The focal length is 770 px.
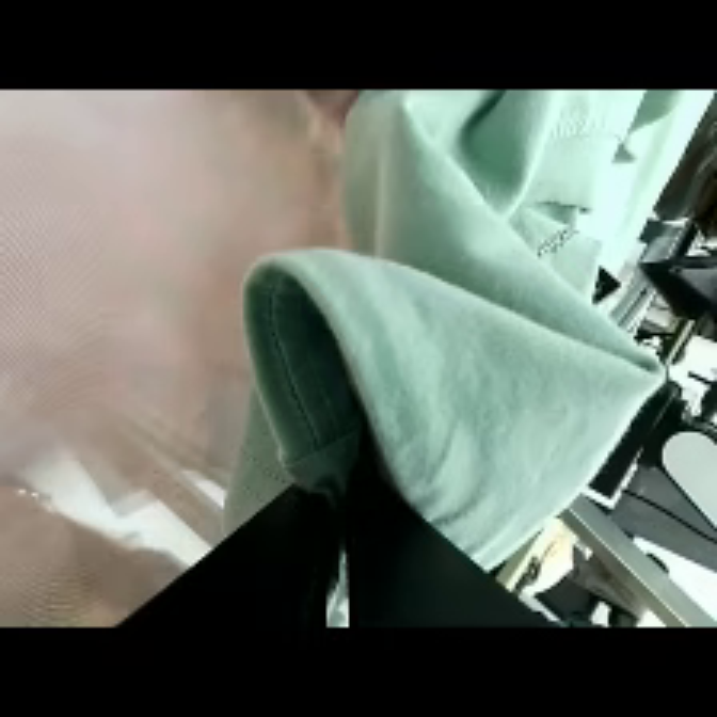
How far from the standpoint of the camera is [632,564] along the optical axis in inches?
24.21

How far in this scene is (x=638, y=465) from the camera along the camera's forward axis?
804mm

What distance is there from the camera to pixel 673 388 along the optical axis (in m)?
0.785

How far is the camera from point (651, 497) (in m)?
1.811

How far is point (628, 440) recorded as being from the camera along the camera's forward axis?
2.545ft

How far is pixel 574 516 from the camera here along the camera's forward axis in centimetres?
64.3

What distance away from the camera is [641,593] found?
0.602 m

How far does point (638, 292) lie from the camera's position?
0.878 m

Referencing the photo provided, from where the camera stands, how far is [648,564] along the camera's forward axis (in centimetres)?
62.1
